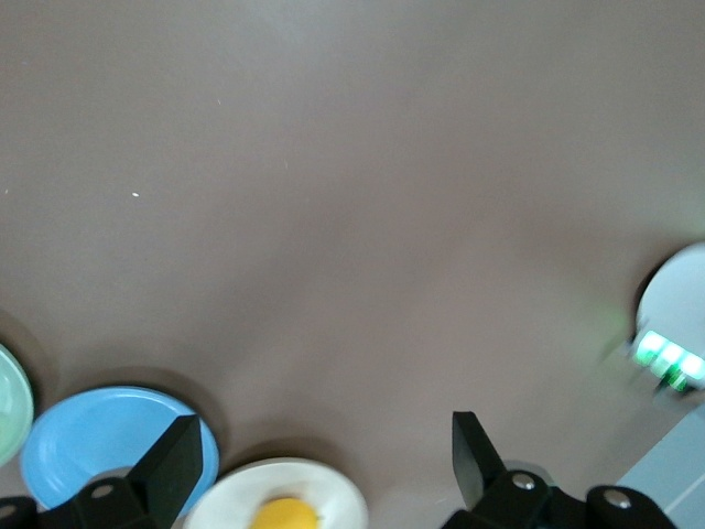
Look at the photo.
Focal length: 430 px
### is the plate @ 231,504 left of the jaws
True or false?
true

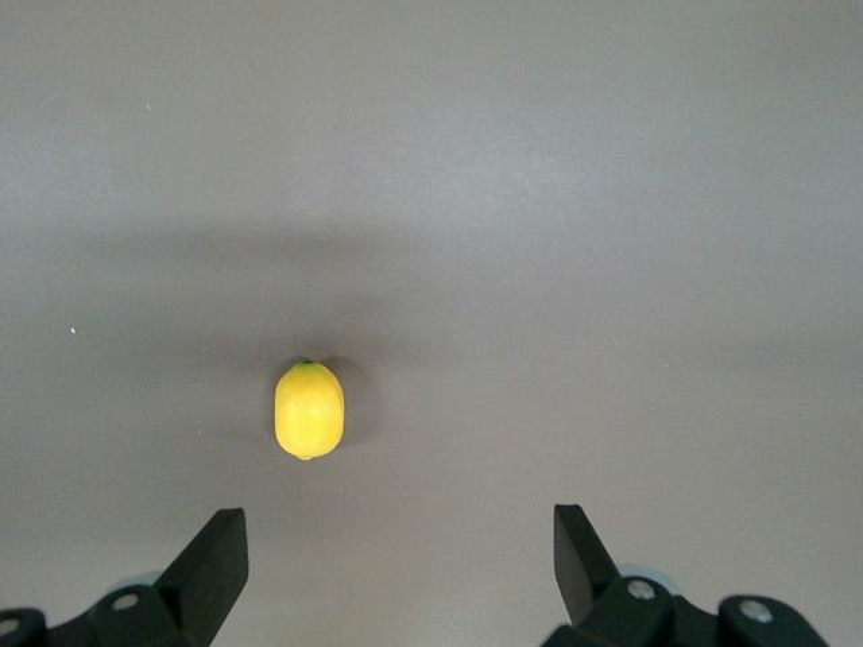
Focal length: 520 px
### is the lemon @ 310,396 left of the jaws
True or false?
true

